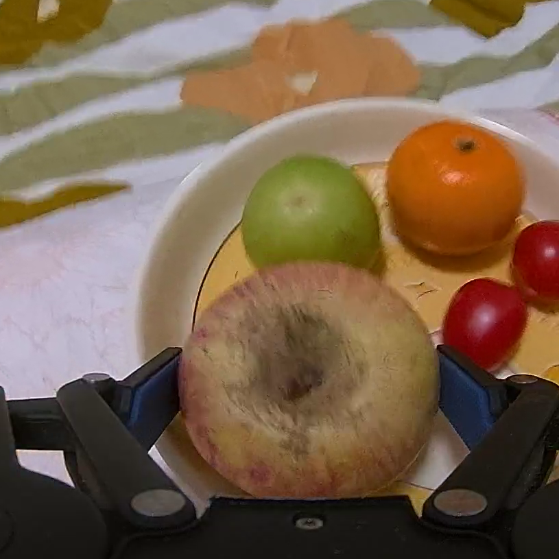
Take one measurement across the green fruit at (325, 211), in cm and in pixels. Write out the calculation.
Physical size ≈ 4.8 cm
Edge pixels: (243, 211), (376, 212)
Size in the image = √((376 − 243)² + (212 − 211)²) = 133 px
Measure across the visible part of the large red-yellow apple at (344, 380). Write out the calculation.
Physical size ≈ 6.6 cm
Edge pixels: (179, 380), (438, 380)
Size in the image = 438 − 179 = 259 px
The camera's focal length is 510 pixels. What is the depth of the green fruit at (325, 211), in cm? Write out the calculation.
Distance from the camera = focal length × physical size ÷ size in the image = 510 × 4.8 ÷ 133 = 18.4 cm
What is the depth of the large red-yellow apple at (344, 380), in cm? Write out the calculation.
Distance from the camera = focal length × physical size ÷ size in the image = 510 × 6.6 ÷ 259 = 13.0 cm
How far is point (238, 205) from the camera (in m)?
0.22
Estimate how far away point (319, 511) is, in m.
0.06
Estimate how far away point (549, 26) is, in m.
0.59
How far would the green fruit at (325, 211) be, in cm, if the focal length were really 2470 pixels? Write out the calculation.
Distance from the camera = focal length × physical size ÷ size in the image = 2470 × 4.8 ÷ 133 = 89.1 cm
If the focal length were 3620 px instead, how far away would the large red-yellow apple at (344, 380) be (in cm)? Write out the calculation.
Distance from the camera = focal length × physical size ÷ size in the image = 3620 × 6.6 ÷ 259 = 92.2 cm
